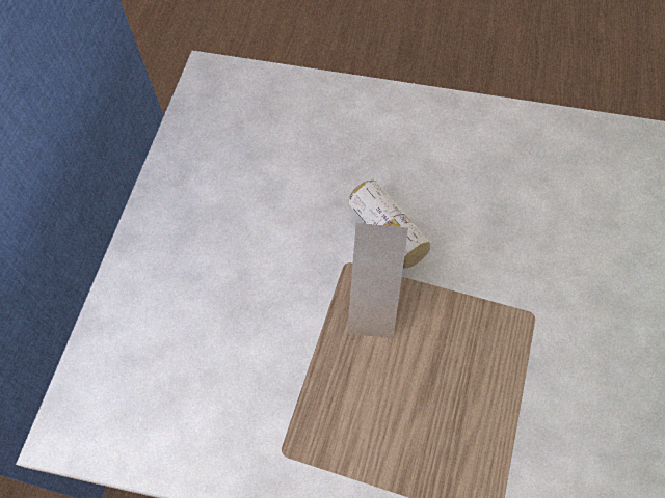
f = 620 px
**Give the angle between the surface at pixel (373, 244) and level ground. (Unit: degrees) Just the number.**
62

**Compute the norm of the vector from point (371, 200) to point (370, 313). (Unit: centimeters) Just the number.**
16.7

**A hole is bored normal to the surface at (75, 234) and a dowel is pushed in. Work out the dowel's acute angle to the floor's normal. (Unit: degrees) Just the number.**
90

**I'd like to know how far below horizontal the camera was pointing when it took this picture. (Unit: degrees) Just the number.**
62

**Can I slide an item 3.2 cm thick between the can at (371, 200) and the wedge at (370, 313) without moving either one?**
No.

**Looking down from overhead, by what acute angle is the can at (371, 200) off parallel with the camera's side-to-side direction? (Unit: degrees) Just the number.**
55

